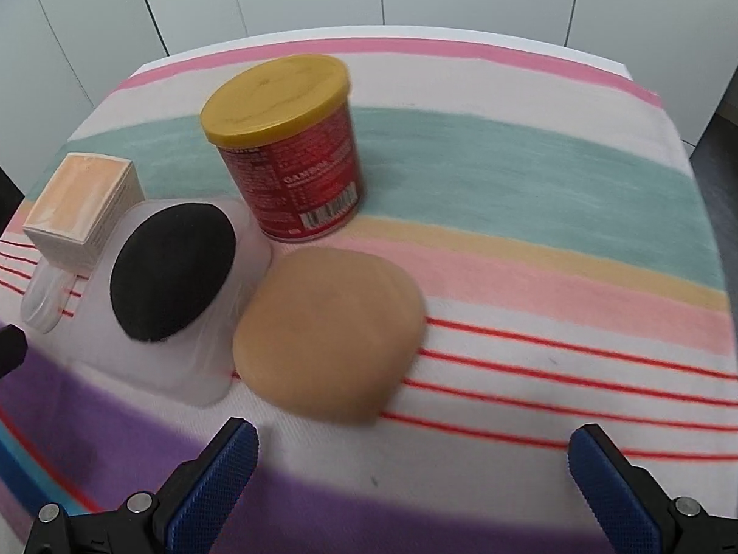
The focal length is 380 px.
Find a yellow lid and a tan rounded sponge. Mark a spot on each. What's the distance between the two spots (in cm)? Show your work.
Yellow lid: pixel (282, 96), depth ~ 10.6 cm
Tan rounded sponge: pixel (333, 326), depth ~ 11.7 cm
Offset across the image ~ 8.0 cm
Depth offset = 11.7 - 10.6 = 1.1 cm
Distance = sqrt(offset across the image**2 + depth offset**2) = sqrt(8.0**2 + 1.1**2) = 8.1 cm
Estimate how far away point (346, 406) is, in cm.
11.1
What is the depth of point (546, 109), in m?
0.192
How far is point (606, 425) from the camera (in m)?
0.115
